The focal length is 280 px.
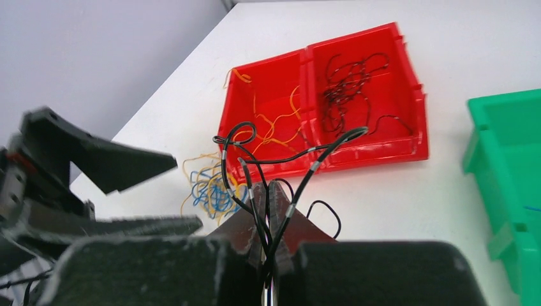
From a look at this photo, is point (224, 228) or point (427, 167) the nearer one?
point (224, 228)

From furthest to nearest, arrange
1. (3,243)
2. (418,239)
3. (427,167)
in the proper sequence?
(427,167) → (418,239) → (3,243)

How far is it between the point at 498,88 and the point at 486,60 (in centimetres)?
5.3

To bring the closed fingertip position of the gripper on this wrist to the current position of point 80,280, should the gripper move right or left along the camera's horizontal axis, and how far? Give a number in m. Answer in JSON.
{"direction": "left", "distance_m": 0.020}

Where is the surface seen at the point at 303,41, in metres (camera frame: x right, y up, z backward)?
(0.064, 0.223, -0.537)

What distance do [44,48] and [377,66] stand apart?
0.595 metres

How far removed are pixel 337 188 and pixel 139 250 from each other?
1.076 ft

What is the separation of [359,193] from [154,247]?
322 mm

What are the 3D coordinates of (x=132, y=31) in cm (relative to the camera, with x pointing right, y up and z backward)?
(-31.4, 28.1, -61.9)

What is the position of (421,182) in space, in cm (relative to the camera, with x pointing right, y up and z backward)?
(17.0, -3.1, -31.0)

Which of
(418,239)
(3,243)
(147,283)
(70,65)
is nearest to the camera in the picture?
(147,283)

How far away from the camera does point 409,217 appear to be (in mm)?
295

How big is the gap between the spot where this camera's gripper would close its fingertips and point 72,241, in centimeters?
12.0

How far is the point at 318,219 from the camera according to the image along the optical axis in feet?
1.086

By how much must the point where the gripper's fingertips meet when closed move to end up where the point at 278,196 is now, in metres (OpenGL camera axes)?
(0.004, 0.000, 0.033)

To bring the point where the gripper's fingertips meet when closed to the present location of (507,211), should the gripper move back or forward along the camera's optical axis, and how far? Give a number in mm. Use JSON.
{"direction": "forward", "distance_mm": 49}

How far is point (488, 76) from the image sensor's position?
352 mm

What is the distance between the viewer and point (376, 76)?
1.303 feet

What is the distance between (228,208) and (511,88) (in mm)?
389

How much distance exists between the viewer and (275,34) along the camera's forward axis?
590 mm

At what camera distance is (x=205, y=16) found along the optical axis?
0.745 meters

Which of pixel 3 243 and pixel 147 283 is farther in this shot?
pixel 3 243

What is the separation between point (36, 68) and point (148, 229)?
0.518 meters

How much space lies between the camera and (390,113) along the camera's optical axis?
36.8 cm

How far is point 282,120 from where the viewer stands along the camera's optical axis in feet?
1.429

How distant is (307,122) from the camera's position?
1.044ft
